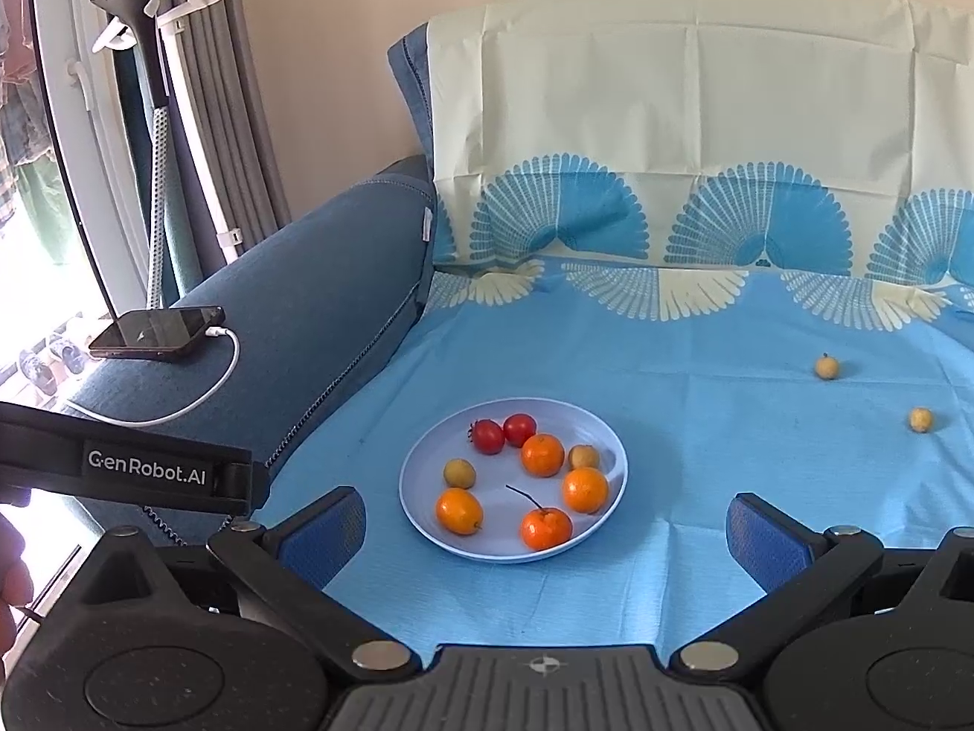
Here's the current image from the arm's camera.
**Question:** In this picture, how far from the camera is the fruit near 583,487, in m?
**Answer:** Approximately 0.439 m

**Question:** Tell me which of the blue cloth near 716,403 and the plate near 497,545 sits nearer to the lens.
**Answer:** The plate

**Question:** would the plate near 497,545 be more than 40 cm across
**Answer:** No

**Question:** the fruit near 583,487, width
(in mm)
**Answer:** Approximately 37 mm

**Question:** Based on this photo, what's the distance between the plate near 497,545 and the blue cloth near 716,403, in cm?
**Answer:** Approximately 26.7 cm

